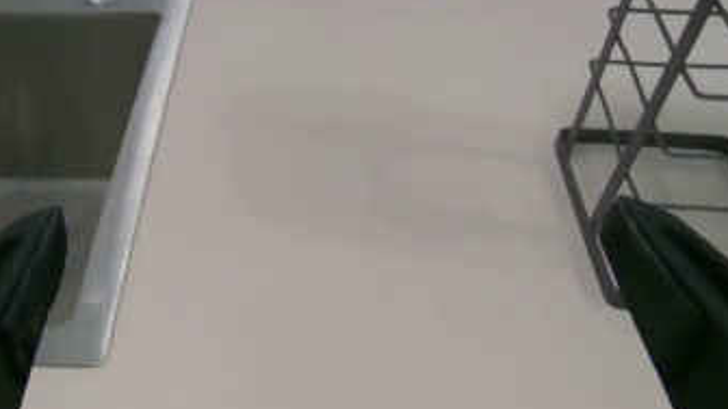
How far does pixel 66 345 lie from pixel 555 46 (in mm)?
451

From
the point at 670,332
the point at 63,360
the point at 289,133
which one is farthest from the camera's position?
the point at 289,133

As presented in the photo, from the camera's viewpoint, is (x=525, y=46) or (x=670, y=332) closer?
(x=670, y=332)

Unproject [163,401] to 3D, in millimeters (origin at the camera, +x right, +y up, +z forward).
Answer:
(-93, -92, 317)

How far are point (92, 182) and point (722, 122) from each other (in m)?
0.526

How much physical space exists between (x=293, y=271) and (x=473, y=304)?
9.8 centimetres

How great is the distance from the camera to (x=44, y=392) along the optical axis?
31.4cm

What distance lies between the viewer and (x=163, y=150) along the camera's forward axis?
1.508 feet

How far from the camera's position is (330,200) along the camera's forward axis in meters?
0.435

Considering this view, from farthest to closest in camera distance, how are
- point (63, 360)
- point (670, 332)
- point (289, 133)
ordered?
point (289, 133)
point (63, 360)
point (670, 332)

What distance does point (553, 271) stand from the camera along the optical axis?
0.407m

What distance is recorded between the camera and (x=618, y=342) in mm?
372

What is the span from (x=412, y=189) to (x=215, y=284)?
0.143 metres

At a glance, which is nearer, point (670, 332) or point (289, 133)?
point (670, 332)

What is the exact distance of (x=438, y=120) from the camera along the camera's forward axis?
51.1cm

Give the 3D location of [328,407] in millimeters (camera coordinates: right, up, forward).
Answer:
(-17, -95, 325)

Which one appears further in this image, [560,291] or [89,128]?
[89,128]

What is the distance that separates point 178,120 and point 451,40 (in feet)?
0.786

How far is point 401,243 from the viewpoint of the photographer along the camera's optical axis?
41.2cm

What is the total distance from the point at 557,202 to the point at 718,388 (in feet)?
1.184

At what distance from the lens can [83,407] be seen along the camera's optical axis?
0.311 m

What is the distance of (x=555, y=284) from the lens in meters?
0.399

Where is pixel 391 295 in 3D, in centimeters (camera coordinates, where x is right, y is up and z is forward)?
(1.4, -4.9, 38.1)
